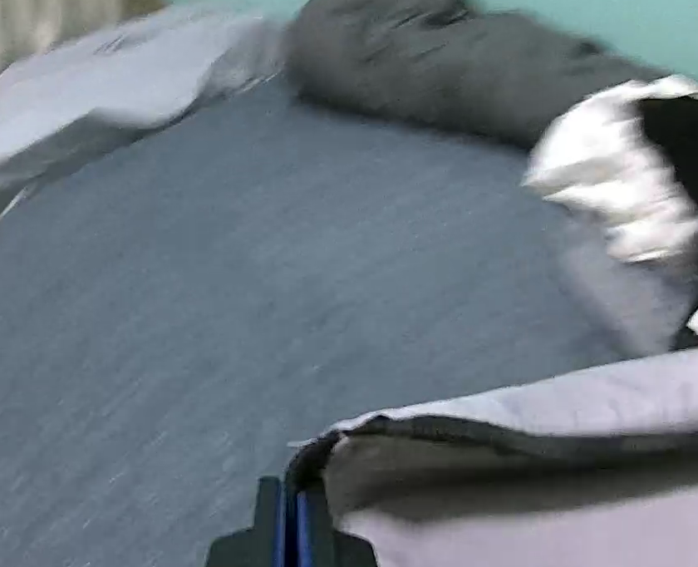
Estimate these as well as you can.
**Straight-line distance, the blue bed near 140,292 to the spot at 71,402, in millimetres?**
~167 millimeters

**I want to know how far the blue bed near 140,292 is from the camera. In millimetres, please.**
~568 millimeters

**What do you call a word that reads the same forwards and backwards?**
A palindrome

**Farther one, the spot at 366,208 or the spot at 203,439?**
The spot at 366,208

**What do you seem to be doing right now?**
Handling a piece of fabric

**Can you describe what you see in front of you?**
I see a wide blue-grey surface, probably a bed, with a dark grey bundle of cloth and a crumpled white and black item towards the back and right. My gripper is at the edge of a pale lavender fabric with a dark trim. There is more light grey fabric on the left, and a teal area shows behind everything.

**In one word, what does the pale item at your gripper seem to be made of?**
Fabric

